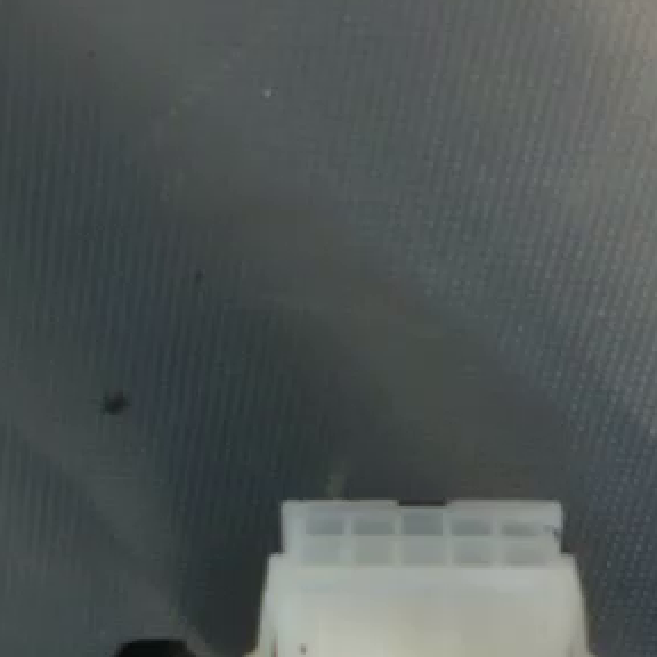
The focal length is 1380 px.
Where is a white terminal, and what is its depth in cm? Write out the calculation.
Location: (420, 637)
Endpoints: (256, 650), (587, 650)
Size in pixels = 587 − 256 = 331 px
Real size ≈ 2.7 cm
Distance = focal length × real size / size in pixels = 1380 × 2.7 / 331 = 11.3 cm
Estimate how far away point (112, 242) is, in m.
0.10
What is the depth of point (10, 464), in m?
0.11
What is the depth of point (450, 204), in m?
0.10
